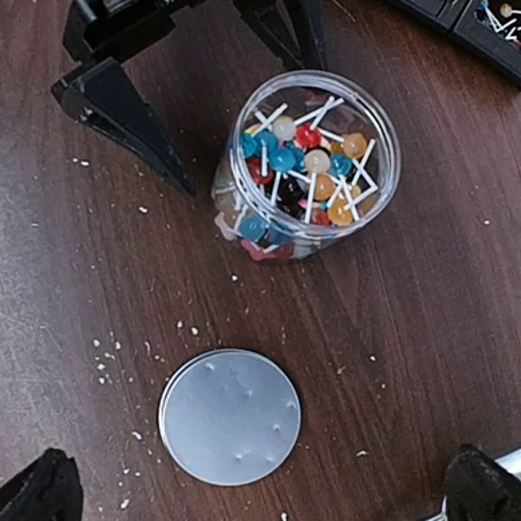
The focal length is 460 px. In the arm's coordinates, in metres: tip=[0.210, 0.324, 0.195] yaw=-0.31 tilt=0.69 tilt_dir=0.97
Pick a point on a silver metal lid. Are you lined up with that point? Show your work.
Silver metal lid: at (231, 407)
Spot straight below the gripper: (193, 397)
Error right in the image ≈ 0.023 m
Error up in the image ≈ -0.007 m
Image right, in the arm's axes = (cos(yaw), sin(yaw)) = (cos(-0.31), sin(-0.31)) = (0.952, -0.305)
Image up, in the arm's axes = (-sin(yaw), cos(yaw)) = (0.305, 0.952)
Move = error right × image right + error up × image up = 0.023 × (0.952, -0.305) + (-0.007) × (0.305, 0.952) = (0.020, -0.014) m
New position = tip + move = (0.210, 0.324) + (0.020, -0.014) = (0.230, 0.310) m
Distance to move = √(0.020² + (-0.014)²) = 0.024 m
Lined up (within 0.02 m)? 0.024 ≥ 0.02, so no
